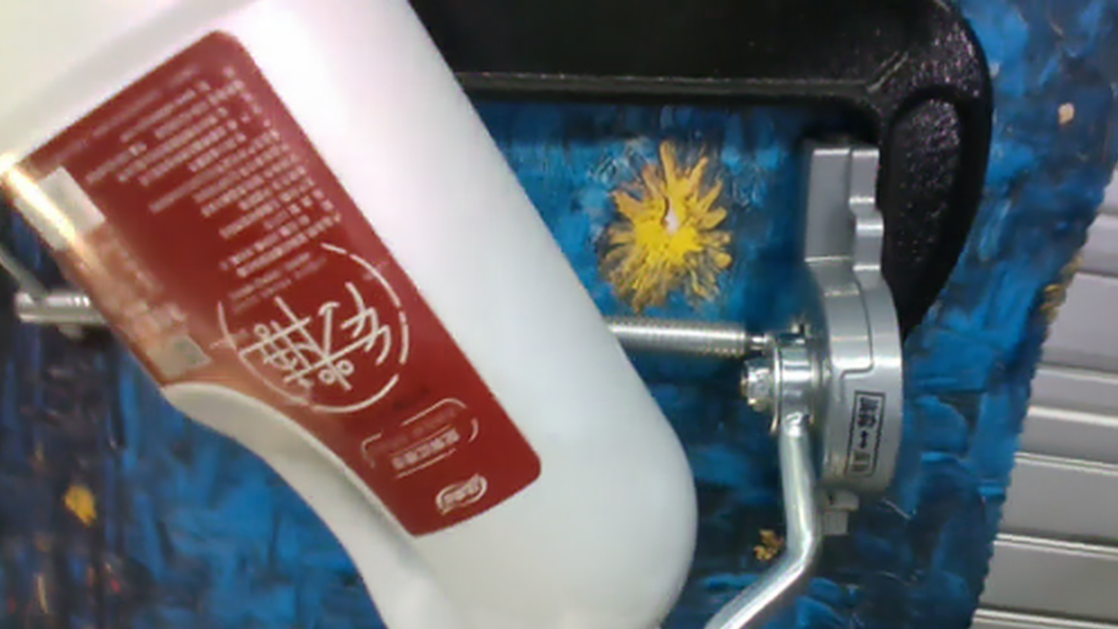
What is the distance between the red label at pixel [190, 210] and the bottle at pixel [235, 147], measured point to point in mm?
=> 20 mm.
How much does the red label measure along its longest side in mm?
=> 131 mm.
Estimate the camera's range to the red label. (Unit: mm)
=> 239 mm.
